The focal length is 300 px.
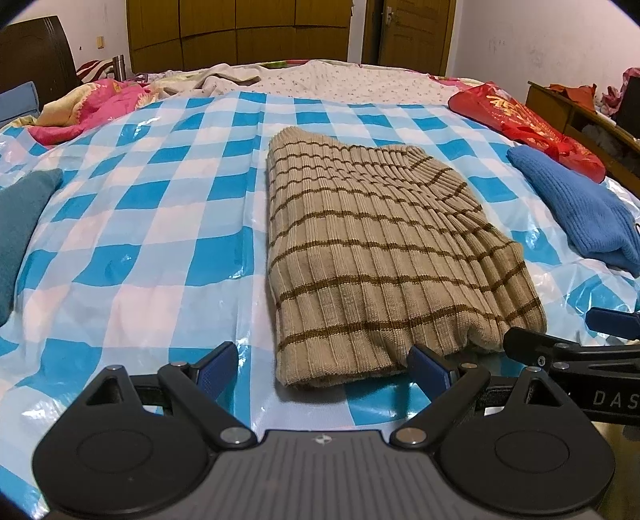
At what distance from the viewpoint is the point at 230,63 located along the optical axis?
168.4 cm

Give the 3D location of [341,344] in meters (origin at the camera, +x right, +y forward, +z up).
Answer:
(0.010, 0.148, -0.034)

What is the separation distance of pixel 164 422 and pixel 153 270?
18.2 cm

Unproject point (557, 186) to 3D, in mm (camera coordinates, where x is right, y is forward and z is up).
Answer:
(317, 290, 121)

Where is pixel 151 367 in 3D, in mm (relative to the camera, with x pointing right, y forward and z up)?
(-101, 149, -54)

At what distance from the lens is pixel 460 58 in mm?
2104

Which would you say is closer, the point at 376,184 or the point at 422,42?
the point at 376,184

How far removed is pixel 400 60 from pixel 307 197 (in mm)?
2878

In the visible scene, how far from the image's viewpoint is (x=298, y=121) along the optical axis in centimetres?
44.2

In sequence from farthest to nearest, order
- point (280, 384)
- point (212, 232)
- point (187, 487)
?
point (212, 232)
point (280, 384)
point (187, 487)

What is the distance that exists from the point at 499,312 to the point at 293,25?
230.2cm

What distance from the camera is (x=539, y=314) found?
0.143 m

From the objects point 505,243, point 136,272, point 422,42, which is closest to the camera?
point 505,243

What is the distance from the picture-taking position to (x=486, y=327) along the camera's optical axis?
0.485ft

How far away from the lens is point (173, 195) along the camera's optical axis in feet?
0.924

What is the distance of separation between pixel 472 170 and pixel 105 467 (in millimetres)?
450

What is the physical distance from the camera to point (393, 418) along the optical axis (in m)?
0.144

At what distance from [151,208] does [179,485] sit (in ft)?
0.953

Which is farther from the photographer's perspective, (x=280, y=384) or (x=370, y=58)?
(x=370, y=58)

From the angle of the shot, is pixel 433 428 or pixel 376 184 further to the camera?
pixel 376 184

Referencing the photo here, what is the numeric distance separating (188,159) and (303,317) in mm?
307

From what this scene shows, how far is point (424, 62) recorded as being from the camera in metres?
2.211

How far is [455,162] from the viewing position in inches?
15.02
